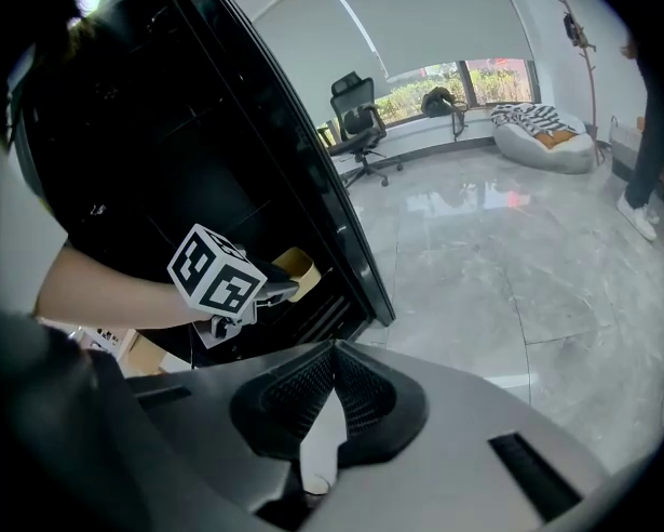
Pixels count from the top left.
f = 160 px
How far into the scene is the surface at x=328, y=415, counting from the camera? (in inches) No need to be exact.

The depth is 15 in.

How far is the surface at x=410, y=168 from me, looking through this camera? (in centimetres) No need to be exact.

It's roughly 134 cm from the lens.

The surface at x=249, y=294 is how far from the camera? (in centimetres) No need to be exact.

It's roughly 18 cm from the lens.

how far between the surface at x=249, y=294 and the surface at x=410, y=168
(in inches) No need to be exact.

Approximately 69 in.

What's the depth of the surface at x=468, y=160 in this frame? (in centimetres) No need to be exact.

Close to 99 cm.

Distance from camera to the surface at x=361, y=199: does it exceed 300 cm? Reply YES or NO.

NO.

